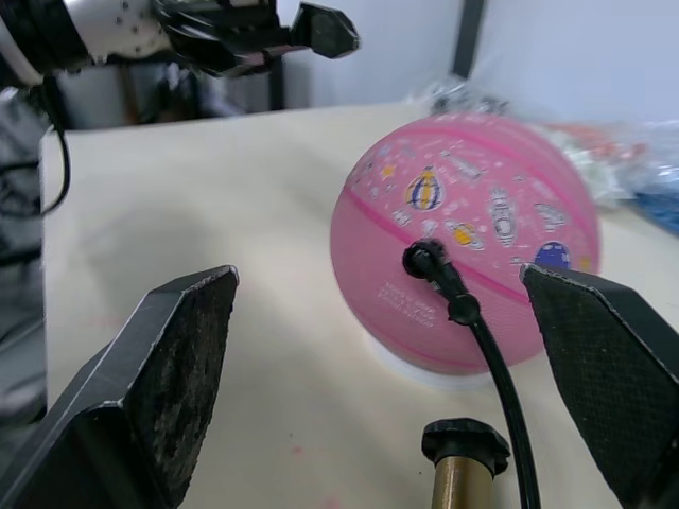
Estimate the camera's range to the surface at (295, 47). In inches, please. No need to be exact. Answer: 11 in
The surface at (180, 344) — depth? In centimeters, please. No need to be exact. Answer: 7 cm
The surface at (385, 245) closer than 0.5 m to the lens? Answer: yes
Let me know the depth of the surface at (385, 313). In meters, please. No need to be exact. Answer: 0.25 m
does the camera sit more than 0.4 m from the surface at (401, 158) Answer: no
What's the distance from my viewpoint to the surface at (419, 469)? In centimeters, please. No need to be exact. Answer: 24 cm
